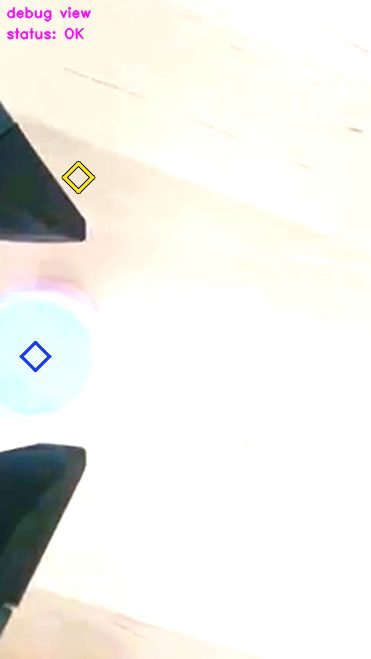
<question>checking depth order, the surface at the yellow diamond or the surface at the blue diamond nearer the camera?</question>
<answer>the surface at the blue diamond</answer>
